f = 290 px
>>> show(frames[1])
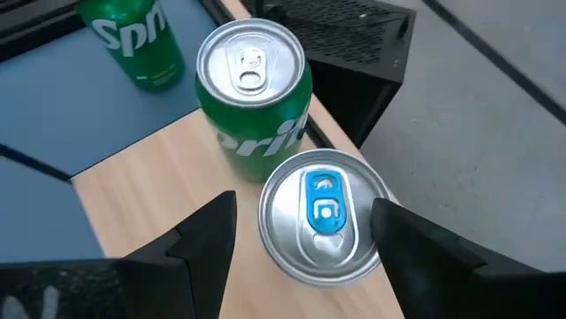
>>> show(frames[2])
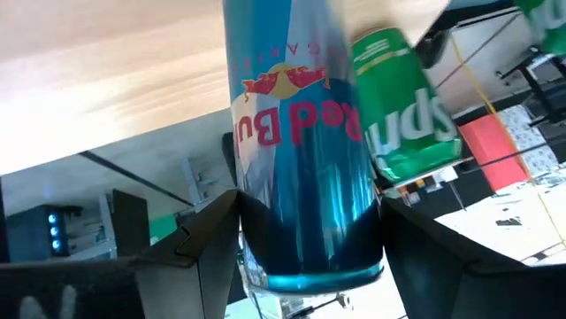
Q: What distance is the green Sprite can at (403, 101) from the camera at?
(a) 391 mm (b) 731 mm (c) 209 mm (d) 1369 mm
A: c
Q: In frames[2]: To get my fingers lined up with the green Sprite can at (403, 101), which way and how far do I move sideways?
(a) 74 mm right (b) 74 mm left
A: a
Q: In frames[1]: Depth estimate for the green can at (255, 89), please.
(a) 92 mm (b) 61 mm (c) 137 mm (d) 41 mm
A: c
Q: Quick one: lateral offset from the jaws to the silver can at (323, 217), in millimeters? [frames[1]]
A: 4 mm right.
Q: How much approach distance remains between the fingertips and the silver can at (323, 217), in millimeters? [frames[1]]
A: 6 mm.
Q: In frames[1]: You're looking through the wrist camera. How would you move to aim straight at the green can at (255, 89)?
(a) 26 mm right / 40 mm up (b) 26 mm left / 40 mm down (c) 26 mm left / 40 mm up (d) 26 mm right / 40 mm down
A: c
